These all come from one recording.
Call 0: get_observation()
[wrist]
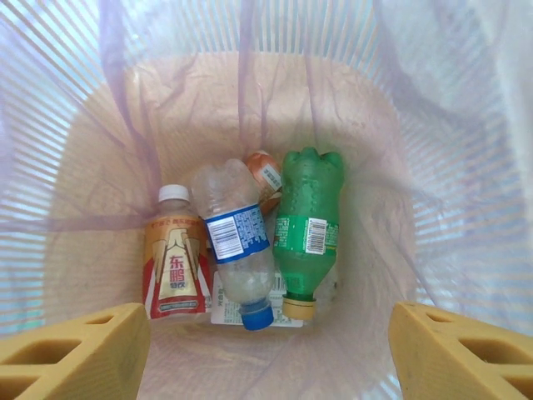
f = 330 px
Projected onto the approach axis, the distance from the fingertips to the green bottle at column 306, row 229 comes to 18.7 centimetres.
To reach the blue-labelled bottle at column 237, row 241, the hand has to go left.
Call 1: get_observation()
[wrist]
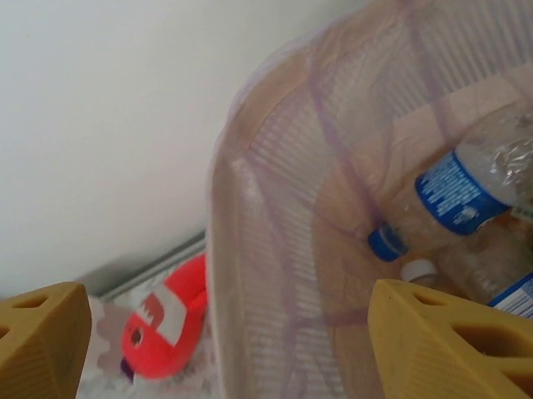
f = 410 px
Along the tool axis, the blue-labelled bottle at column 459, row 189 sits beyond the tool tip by 18.2 centimetres.
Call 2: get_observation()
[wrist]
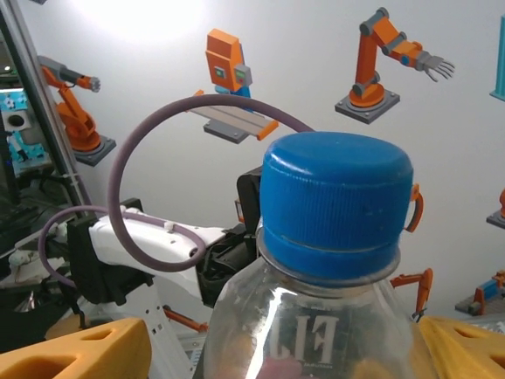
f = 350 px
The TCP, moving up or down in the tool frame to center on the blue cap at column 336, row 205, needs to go 4.0 centimetres up.
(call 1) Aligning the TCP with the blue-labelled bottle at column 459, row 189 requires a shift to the right.
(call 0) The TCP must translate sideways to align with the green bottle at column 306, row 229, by 3.5 centimetres to the right.
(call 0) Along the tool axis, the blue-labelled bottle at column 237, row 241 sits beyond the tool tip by 17.5 centimetres.
